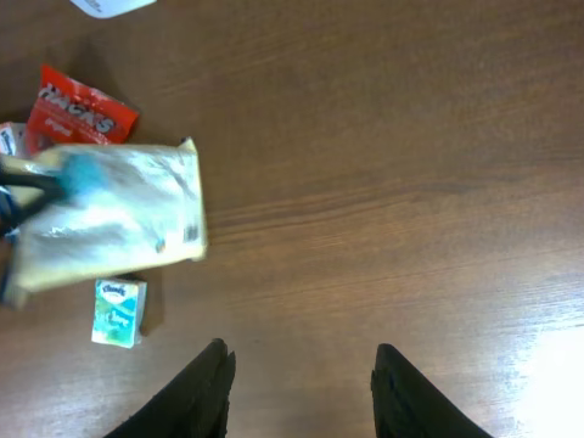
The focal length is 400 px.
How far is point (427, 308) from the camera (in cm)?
40.6
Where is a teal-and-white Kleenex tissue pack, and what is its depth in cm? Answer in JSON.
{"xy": [121, 296], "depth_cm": 44.4}
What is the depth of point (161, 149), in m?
0.39
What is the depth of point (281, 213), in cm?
42.8
